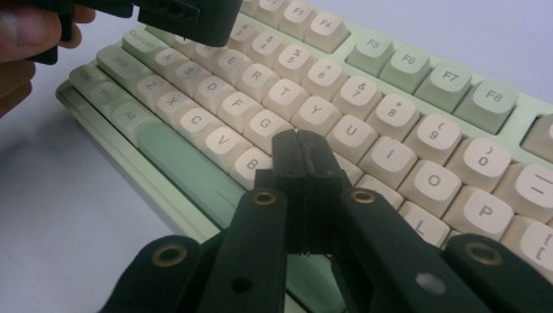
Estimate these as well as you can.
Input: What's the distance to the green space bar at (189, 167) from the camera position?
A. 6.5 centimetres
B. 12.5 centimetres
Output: B. 12.5 centimetres
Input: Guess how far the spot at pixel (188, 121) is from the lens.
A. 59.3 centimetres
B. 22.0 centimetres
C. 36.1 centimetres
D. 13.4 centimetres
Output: D. 13.4 centimetres
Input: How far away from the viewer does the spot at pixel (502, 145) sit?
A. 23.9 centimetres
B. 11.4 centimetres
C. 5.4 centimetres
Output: B. 11.4 centimetres
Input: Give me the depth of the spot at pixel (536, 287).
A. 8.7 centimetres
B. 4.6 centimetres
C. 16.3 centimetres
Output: B. 4.6 centimetres
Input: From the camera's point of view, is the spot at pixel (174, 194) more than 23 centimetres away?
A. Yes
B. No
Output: B. No
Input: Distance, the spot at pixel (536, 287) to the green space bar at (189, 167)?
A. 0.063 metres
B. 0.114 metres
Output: B. 0.114 metres
